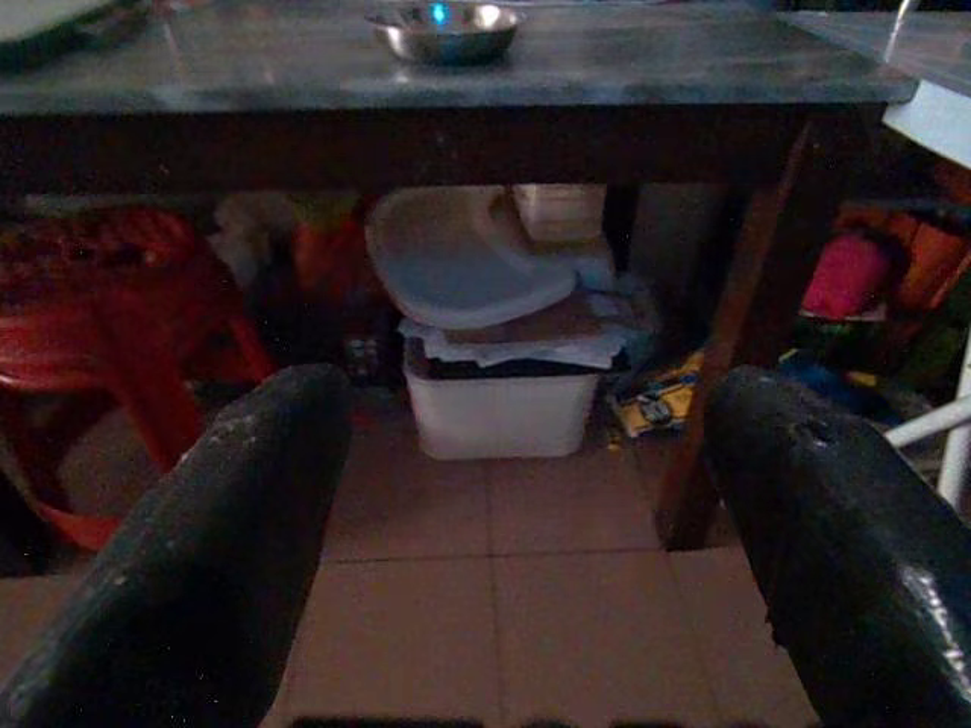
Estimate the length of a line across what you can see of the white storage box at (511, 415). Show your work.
Physical size: about 29.1 cm
Opposite edges: (410, 397), (583, 429)
Size in pixels = sqrt((583 - 410)^2 + (429 - 397)^2) = 176 px
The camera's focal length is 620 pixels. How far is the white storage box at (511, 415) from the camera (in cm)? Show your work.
Distance from the camera = focal length * physical size / size in pixels = 620 * 29.1 / 176 = 102.5 cm
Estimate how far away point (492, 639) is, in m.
0.835
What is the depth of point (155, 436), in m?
0.745
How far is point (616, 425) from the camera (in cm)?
112.5
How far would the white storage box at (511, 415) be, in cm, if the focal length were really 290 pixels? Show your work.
Distance from the camera = focal length * physical size / size in pixels = 290 * 29.1 / 176 = 47.9 cm
